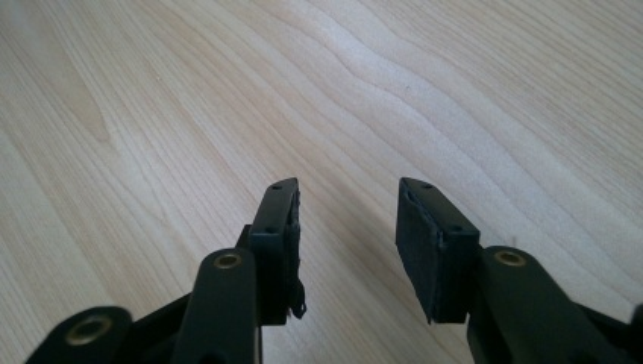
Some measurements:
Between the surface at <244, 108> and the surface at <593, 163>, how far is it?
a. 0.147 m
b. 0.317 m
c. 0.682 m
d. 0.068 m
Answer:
a. 0.147 m
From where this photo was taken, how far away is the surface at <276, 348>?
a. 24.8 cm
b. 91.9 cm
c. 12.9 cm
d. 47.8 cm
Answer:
c. 12.9 cm
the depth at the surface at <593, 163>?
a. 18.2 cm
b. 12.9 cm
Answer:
b. 12.9 cm
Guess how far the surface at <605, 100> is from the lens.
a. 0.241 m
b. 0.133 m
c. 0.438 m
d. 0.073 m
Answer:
b. 0.133 m
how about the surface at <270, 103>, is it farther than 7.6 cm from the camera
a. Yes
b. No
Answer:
a. Yes
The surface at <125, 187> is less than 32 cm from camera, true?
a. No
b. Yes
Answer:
b. Yes
